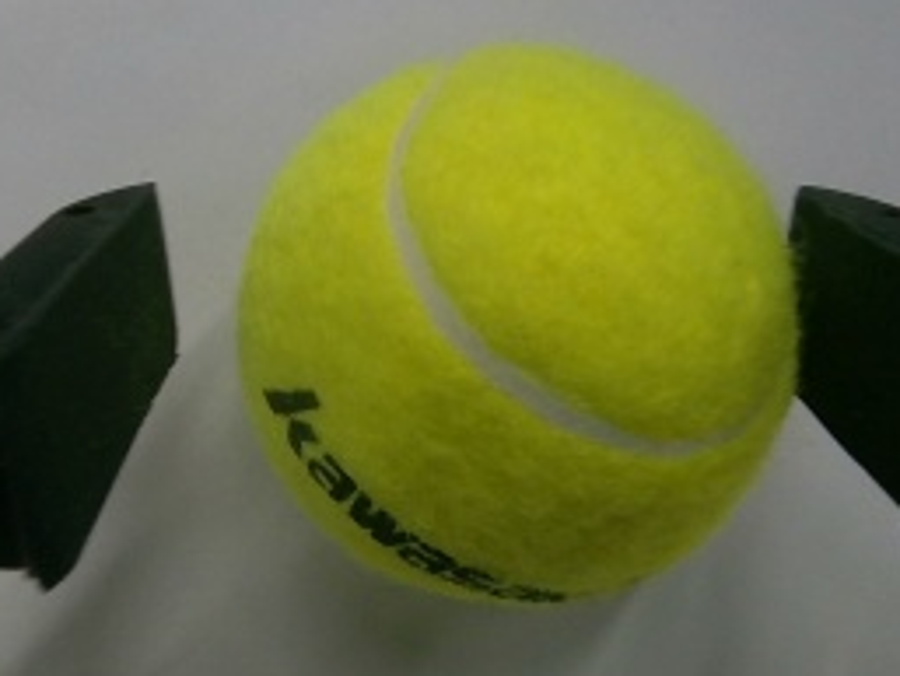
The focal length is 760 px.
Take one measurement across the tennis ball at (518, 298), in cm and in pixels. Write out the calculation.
Physical size ≈ 5.7 cm
Endpoints: (518, 47), (518, 600)
Size in pixels = 600 - 47 = 553 px
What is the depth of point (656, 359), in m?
0.07
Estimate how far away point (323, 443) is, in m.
0.07
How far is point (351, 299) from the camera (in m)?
0.07
